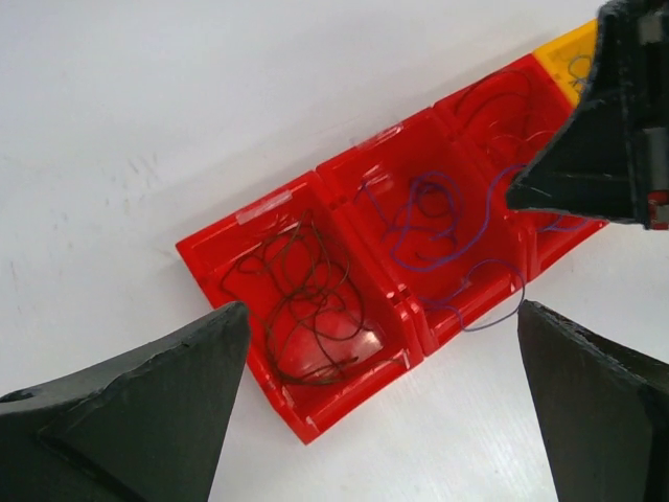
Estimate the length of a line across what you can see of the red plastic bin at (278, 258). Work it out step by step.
Real size ≈ 18.0 cm
Opposite edges: (247, 206), (366, 398)
Size in pixels = √((366 - 247)² + (398 - 206)²) = 226 px
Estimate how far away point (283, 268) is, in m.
0.415
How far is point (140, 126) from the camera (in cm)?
43.3
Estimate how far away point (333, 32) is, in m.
0.495
